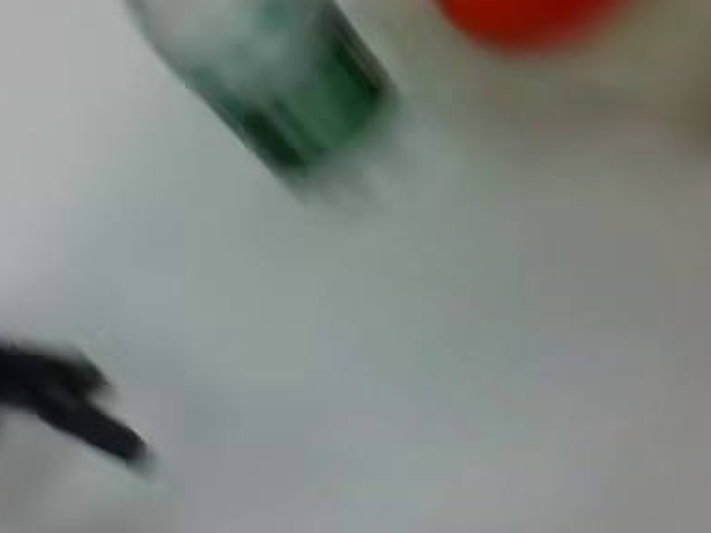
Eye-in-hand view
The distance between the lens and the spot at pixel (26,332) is 52.0 centimeters.
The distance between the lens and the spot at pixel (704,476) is 32.7 centimeters.
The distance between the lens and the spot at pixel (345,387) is 40.9 centimeters.
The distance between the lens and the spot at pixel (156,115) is 56.4 centimeters.
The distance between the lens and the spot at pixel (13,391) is 36.7 centimeters.
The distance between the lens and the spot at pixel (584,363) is 36.7 centimeters.
